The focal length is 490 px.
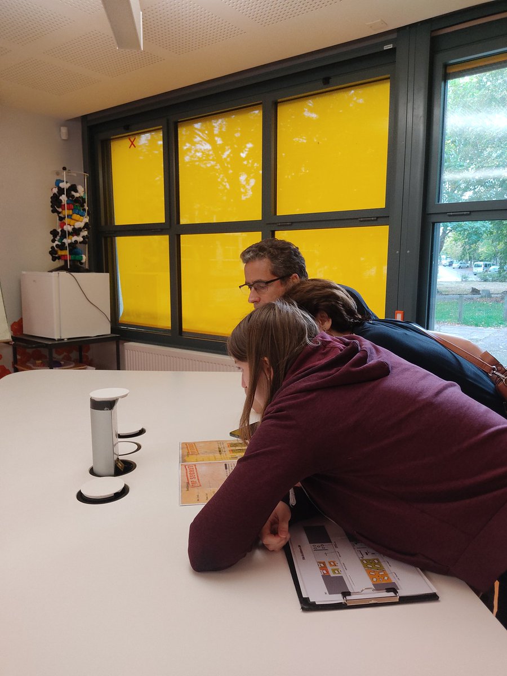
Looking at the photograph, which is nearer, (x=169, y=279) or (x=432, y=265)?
(x=432, y=265)

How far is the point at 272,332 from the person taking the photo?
0.99 m

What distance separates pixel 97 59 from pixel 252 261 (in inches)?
76.0

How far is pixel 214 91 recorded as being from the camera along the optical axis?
3.45 meters

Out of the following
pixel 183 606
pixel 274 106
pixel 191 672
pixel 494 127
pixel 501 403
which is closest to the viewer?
pixel 191 672

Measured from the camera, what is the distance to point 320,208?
324 centimetres

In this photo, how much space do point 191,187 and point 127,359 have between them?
1.58 metres

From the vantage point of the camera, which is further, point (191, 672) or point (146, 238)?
point (146, 238)

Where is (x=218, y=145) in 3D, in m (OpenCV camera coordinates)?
(-0.27, -1.46, 3.66)

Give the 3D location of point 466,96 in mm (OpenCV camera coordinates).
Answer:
(1166, -1320, 2654)

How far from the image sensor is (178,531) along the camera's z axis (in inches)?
40.1

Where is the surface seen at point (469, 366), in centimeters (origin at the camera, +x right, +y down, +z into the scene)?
(63, 8, 141)

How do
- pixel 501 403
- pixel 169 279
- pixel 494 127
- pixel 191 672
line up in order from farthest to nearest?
pixel 169 279 > pixel 494 127 > pixel 501 403 > pixel 191 672

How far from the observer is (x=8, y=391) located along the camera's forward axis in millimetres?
2107

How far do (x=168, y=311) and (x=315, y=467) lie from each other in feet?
11.3

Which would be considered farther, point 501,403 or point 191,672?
point 501,403

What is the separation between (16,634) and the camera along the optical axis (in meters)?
0.74

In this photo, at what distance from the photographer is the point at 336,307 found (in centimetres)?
152

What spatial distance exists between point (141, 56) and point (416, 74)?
1631mm

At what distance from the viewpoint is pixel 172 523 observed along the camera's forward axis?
3.45ft

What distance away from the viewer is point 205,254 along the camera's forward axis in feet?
12.6

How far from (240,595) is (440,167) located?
2.59 m

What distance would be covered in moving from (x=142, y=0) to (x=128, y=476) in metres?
2.27
